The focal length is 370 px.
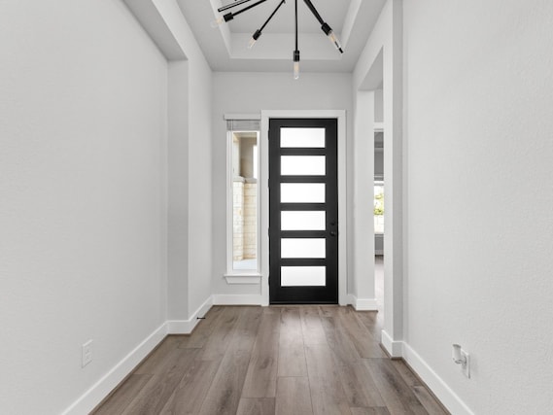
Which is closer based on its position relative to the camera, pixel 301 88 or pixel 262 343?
pixel 262 343

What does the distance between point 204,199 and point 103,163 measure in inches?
71.8

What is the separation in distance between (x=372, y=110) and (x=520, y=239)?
9.89 ft

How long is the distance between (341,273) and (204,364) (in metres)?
2.16

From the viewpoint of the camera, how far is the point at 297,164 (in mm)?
4416

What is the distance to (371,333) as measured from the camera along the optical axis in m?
3.30

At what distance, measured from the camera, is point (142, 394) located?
2.23m

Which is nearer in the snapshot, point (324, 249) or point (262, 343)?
point (262, 343)

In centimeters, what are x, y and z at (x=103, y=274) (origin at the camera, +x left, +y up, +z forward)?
(101, -39, 220)

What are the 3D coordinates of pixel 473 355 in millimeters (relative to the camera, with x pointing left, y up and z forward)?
(-942, -705, 1728)

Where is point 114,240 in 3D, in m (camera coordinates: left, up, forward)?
(1.01, -0.21, 2.33)

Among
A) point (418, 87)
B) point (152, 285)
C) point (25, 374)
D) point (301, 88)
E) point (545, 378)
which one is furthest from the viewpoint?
point (301, 88)

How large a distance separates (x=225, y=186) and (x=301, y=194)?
2.99 ft

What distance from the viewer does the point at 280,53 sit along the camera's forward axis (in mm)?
4028

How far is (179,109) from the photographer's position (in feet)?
11.0

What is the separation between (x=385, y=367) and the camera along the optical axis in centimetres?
256

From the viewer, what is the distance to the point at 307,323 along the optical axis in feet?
12.0

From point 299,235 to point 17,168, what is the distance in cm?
323

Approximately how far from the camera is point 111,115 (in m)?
2.31

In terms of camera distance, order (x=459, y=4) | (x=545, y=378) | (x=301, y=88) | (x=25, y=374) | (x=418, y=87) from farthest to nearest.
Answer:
(x=301, y=88)
(x=418, y=87)
(x=459, y=4)
(x=25, y=374)
(x=545, y=378)

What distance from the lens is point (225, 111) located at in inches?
173

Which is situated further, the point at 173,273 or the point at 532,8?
the point at 173,273

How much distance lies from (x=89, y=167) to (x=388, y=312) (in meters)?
2.33
